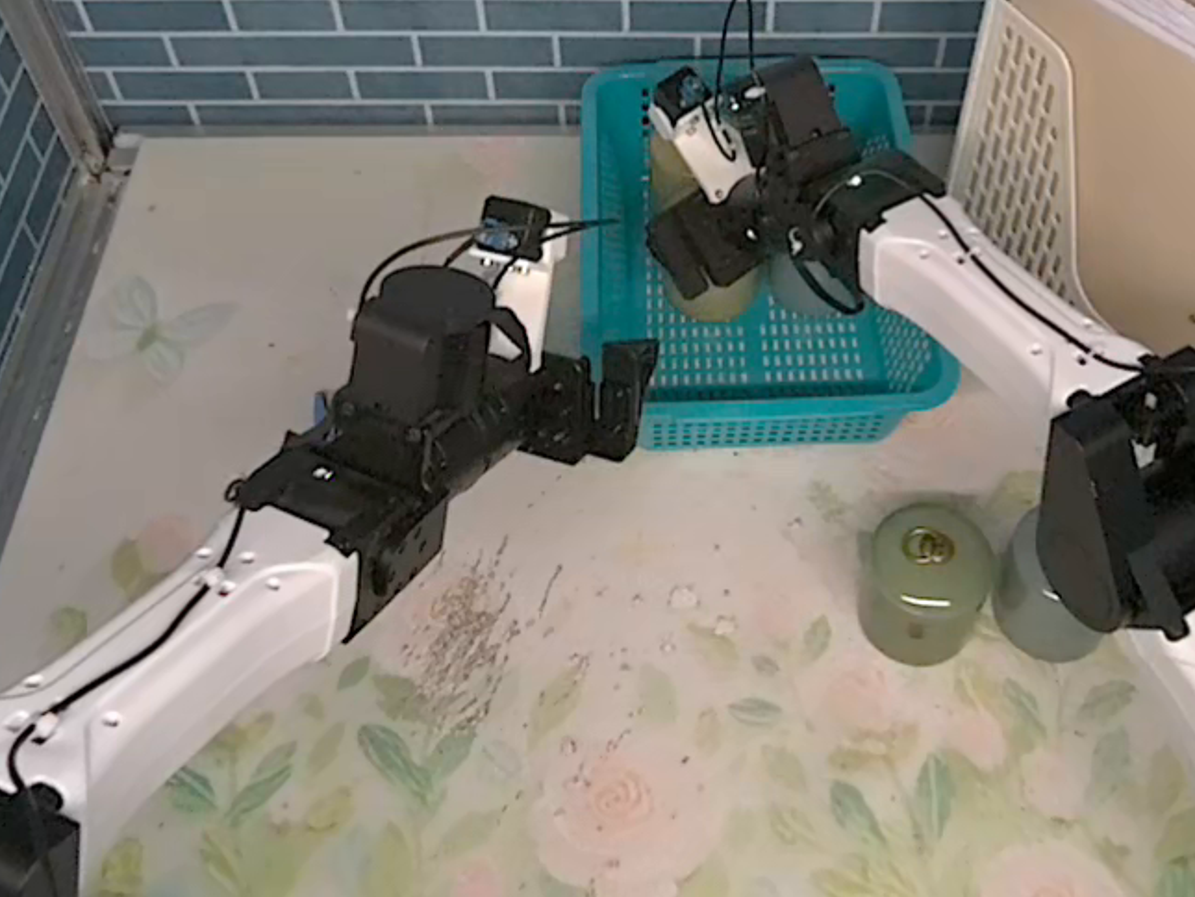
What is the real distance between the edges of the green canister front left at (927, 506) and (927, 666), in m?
0.11
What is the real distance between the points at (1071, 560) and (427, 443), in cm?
32.3
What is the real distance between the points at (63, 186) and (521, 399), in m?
0.71
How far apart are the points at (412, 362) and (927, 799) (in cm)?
46.8
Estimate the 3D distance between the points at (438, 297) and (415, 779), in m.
0.38
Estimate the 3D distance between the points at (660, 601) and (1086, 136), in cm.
43.7
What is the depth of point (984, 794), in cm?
87.0
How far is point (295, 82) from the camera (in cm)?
123.2
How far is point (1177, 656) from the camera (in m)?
0.68
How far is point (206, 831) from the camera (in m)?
0.85
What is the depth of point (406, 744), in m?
0.89
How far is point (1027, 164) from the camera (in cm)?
100.0
